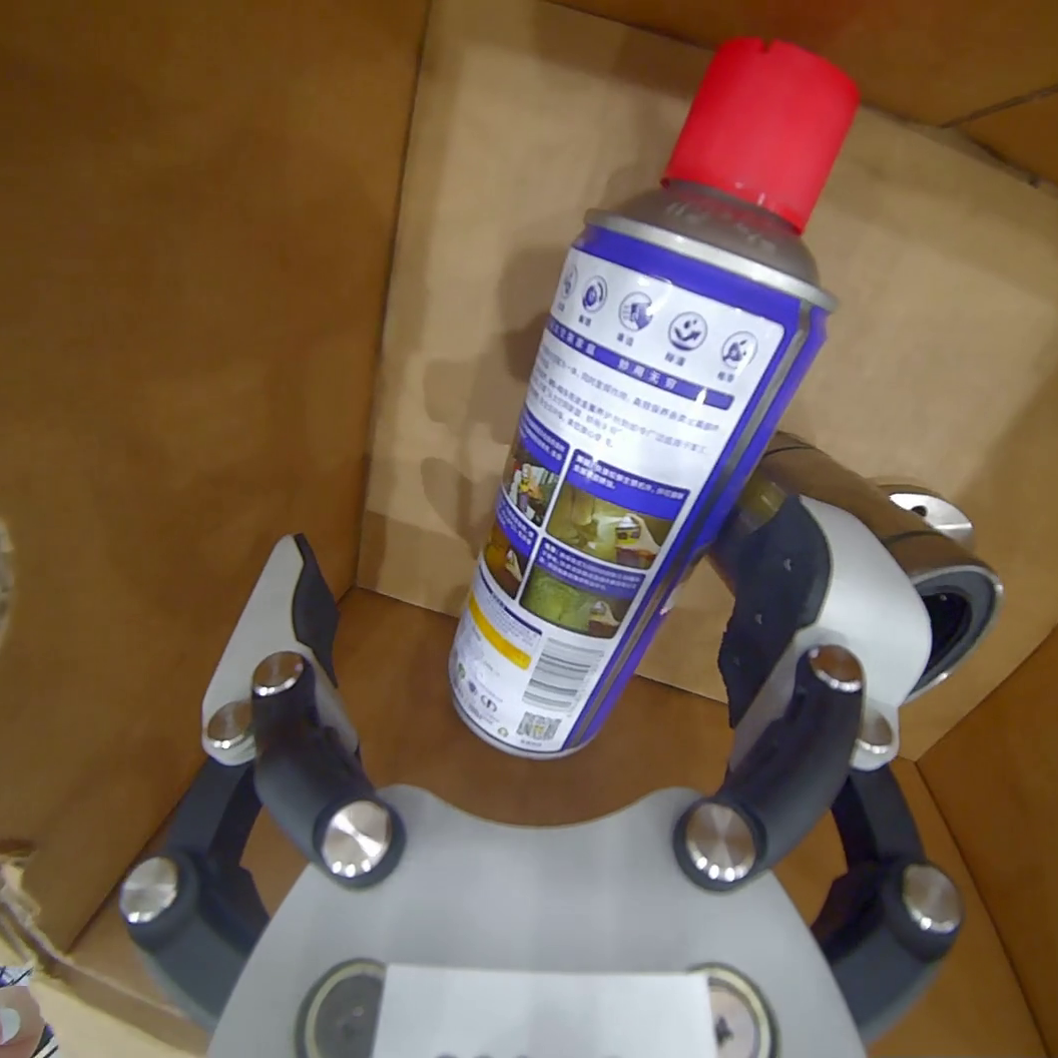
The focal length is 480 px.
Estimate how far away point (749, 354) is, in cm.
8.9
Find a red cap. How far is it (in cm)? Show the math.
Location: (772, 111)
Edges: (737, 196), (798, 47)
Apparent size = sqrt((798 - 737)^2 + (196 - 47)^2) = 161 px
Real size ≈ 2.8 cm
Distance from the camera = focal length * real size / apparent size = 480 * 2.8 / 161 = 8.3 cm
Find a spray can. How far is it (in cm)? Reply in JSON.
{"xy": [688, 314], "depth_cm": 8.6}
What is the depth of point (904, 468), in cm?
15.9
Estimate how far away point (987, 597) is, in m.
0.10
